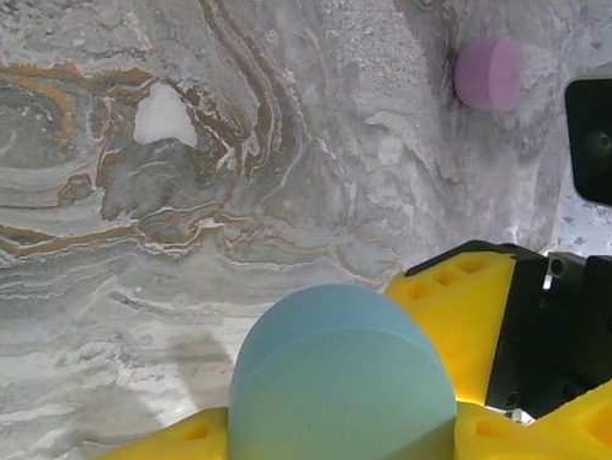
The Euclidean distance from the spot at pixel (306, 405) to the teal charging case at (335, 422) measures 0.6 centimetres.
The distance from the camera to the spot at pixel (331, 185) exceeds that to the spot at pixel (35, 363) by 8.9 centimetres.
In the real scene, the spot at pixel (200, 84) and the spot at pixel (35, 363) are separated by 9.3 centimetres, point to point.
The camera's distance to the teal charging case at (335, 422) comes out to 7.6 centimetres.
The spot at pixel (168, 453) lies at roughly 7.2 centimetres from the camera.
